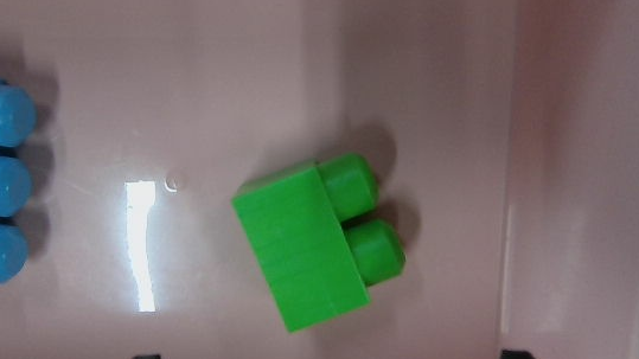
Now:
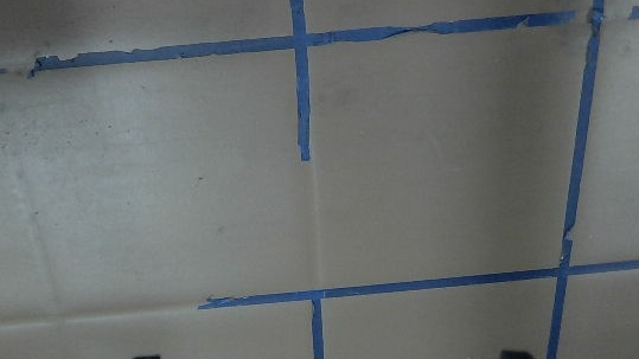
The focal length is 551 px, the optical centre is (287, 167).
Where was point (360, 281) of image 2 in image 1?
out of view
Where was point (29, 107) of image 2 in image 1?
out of view
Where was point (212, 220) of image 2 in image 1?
out of view
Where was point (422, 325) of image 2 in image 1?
out of view
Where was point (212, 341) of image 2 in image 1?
out of view
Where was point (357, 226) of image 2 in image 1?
out of view
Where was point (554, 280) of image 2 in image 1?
out of view
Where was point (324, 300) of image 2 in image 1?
out of view
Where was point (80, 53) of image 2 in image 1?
out of view
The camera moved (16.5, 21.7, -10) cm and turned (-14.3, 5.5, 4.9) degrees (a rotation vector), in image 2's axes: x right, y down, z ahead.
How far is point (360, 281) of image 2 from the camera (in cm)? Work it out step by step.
Same point in image 1: out of view, so can't triangulate
Estimated depth ≈ 52.3 cm
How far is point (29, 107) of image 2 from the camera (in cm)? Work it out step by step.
Same point in image 1: out of view, so can't triangulate
Estimated depth ≈ 44.5 cm
